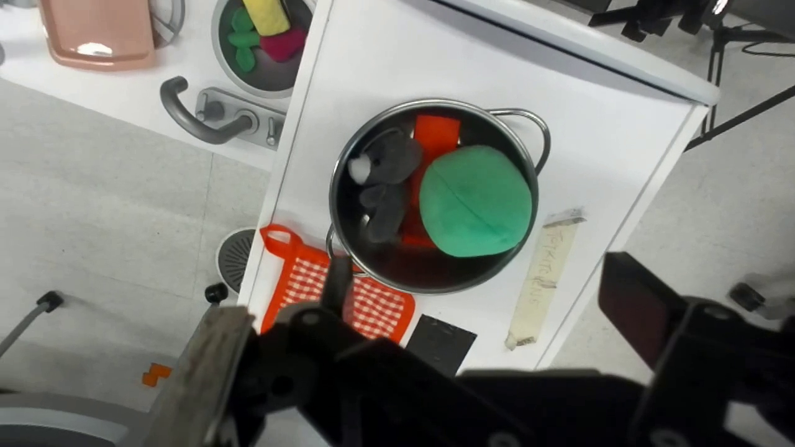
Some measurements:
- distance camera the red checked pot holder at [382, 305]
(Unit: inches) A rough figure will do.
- 14 in.
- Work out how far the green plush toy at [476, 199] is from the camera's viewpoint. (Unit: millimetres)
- 242 mm.
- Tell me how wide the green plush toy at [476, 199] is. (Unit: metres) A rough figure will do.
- 0.06 m.
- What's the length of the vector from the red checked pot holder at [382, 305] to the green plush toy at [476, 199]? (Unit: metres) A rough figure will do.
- 0.14 m.
